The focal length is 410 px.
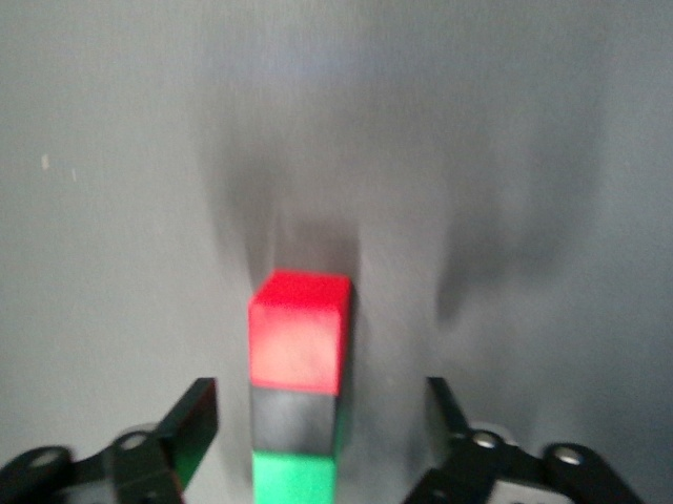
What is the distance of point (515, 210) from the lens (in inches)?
6.38

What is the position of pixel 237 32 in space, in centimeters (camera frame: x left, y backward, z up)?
(3.8, -15.1, 8.3)

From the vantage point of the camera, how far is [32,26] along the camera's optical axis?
0.16m

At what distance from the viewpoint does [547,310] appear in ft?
0.57

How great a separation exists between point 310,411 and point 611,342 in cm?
13.3

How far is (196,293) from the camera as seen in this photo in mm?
183

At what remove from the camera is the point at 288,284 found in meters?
0.16

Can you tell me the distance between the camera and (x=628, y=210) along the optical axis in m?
0.16

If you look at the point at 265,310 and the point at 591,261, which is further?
the point at 591,261

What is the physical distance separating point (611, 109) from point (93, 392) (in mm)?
263

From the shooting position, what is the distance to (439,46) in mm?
148

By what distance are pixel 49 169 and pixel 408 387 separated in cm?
18.5

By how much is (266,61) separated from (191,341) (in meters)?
0.13

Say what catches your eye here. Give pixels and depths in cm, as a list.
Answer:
- green cube (297, 478): 15.0 cm
- black cube (297, 421): 14.5 cm
- red cube (300, 332): 13.5 cm

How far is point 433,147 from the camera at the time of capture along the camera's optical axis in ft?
0.52

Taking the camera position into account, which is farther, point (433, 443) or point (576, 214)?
point (576, 214)

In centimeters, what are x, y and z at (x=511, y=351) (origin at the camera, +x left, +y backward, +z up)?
(-7.6, -17.9, -4.3)
